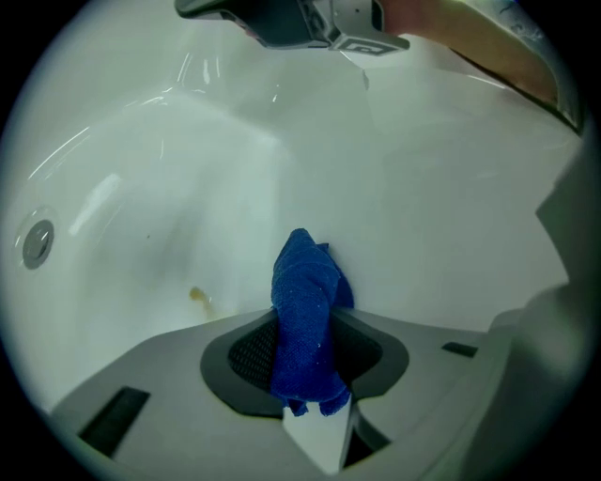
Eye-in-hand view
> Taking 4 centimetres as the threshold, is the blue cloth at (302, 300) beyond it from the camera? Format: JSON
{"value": true}
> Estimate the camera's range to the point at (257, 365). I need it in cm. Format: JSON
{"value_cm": 6.9}
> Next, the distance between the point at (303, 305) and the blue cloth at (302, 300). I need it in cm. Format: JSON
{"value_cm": 0.4}
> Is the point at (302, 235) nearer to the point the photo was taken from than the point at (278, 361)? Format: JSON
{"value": false}
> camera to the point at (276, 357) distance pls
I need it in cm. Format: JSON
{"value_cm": 8.2}
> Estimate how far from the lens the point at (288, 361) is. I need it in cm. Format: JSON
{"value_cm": 7.7}
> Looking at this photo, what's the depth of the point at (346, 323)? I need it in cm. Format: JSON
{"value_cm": 7.8}
